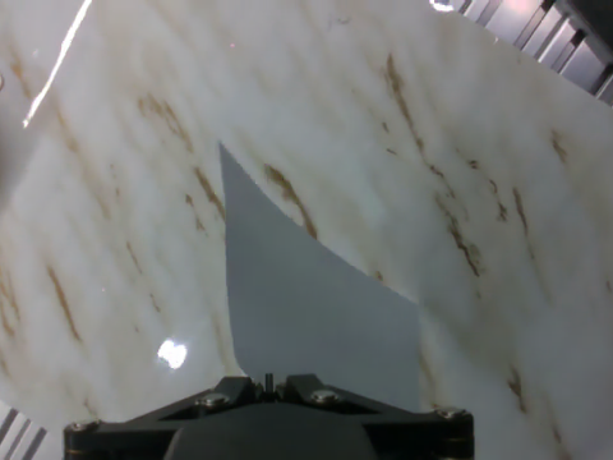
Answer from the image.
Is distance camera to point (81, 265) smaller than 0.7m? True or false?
true

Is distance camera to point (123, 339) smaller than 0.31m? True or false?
false

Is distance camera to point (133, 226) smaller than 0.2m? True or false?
false

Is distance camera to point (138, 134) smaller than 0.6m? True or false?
true

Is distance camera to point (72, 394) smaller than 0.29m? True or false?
false

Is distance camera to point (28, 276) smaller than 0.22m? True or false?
false

